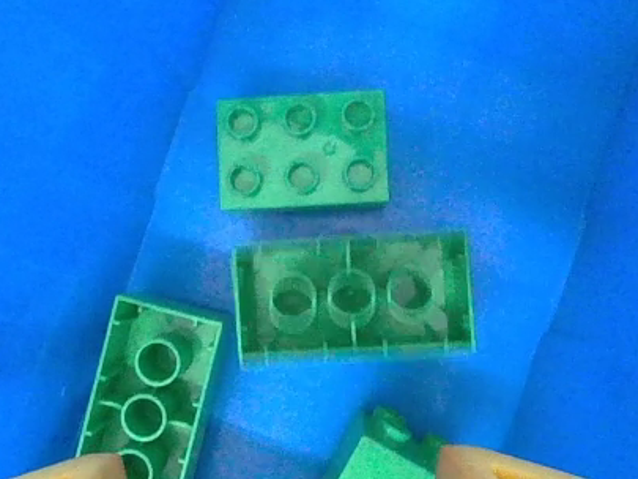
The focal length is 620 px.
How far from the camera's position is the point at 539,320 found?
0.188 metres

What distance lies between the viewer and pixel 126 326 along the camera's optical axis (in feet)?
0.564

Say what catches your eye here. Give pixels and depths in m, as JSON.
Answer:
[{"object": "blue bin", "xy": [5, 104], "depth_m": 0.103}]

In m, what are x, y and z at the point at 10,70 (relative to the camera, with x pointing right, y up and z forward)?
(-0.053, 0.029, 0.102)

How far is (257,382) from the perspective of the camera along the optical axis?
0.623ft

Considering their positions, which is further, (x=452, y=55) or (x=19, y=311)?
(x=452, y=55)

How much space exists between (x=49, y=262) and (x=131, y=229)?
45mm

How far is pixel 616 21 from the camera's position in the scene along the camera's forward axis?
0.192 metres

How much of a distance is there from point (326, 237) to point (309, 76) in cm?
5.1

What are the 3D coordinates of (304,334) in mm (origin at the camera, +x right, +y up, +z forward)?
(-4, -25, 163)

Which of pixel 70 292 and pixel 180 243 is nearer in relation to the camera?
pixel 70 292

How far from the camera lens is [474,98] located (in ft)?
0.631

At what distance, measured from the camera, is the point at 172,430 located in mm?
173

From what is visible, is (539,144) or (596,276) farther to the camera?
(539,144)

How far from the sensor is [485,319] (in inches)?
7.43

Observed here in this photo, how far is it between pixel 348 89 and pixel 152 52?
6.5cm

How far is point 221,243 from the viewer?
19.2 centimetres

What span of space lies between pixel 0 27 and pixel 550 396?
0.156 meters
